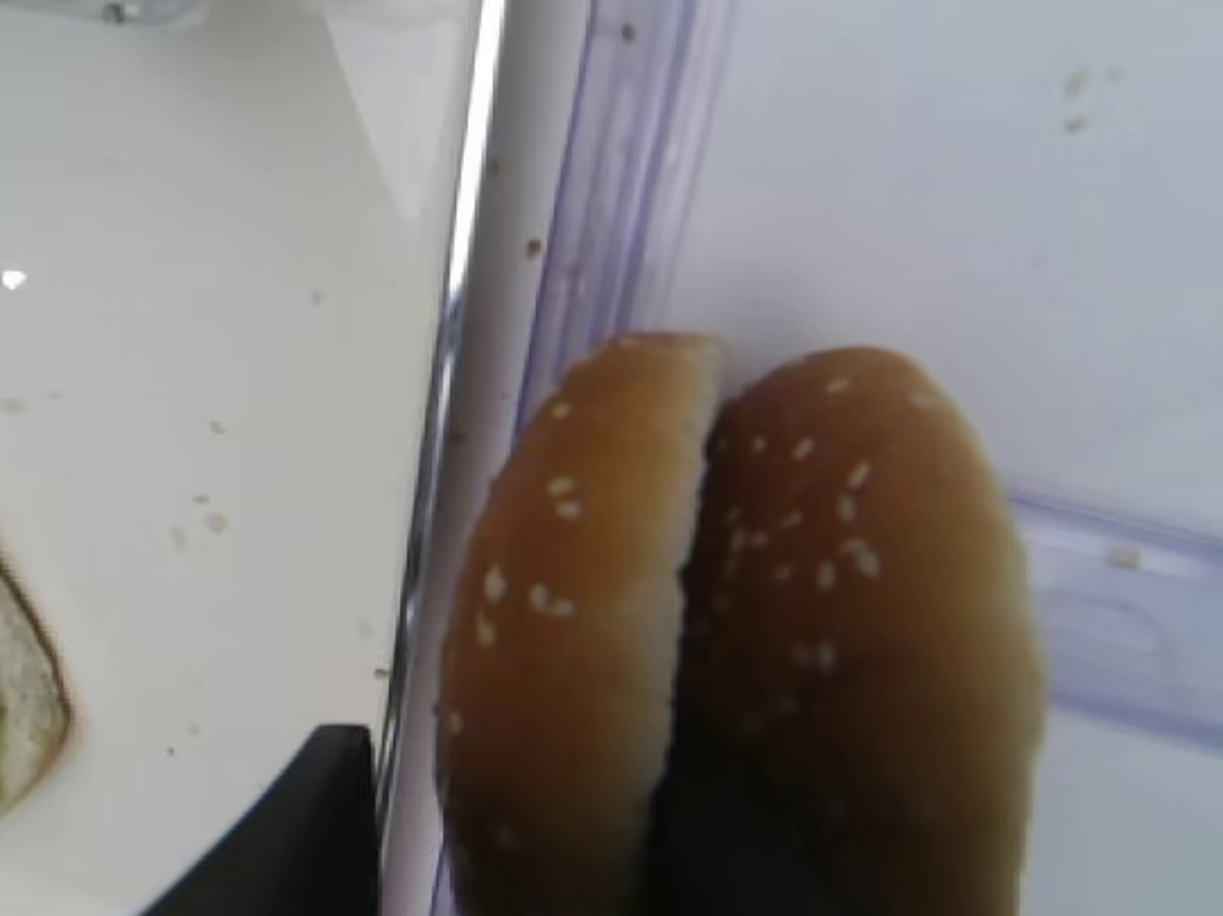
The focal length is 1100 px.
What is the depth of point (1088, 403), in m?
0.16
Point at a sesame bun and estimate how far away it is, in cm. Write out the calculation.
Location: (808, 575)
Edges: (440, 735), (1028, 625)
Apparent size = √((1028 − 440)² + (735 − 625)²) = 598 px
Actual size ≈ 5.6 cm
Distance from the camera = focal length × actual size / apparent size = 1100 × 5.6 / 598 = 10.3 cm
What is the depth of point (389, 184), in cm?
17.5
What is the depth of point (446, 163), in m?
0.17
